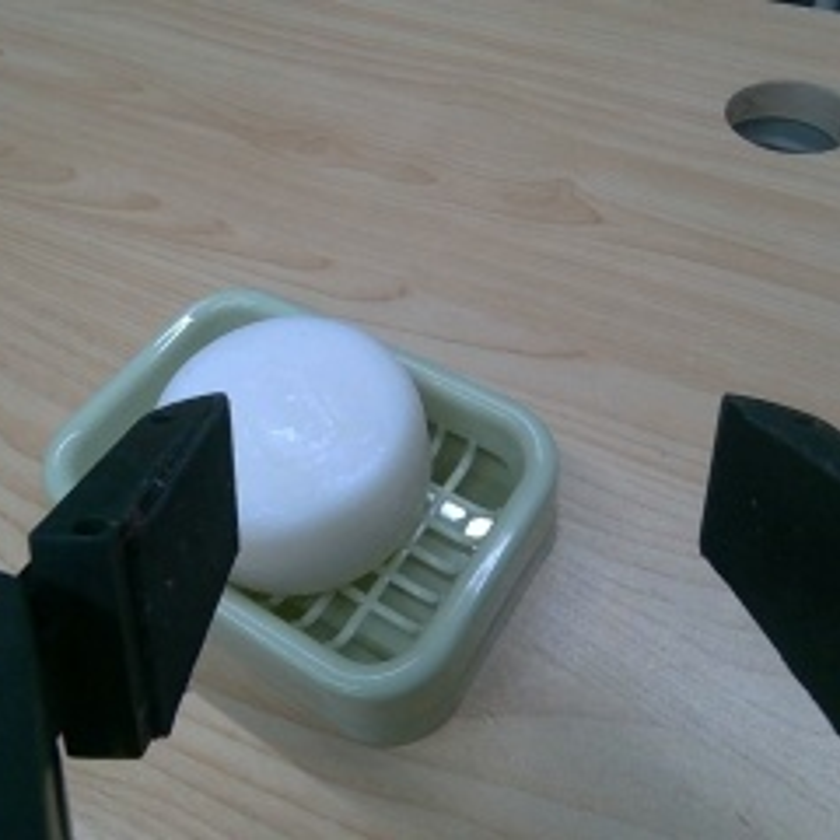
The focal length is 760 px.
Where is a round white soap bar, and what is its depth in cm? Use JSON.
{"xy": [323, 397], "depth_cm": 17.4}
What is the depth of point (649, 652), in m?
0.186
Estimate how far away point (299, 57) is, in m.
0.360
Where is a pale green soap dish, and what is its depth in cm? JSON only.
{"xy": [376, 621], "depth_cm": 18.2}
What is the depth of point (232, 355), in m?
0.183
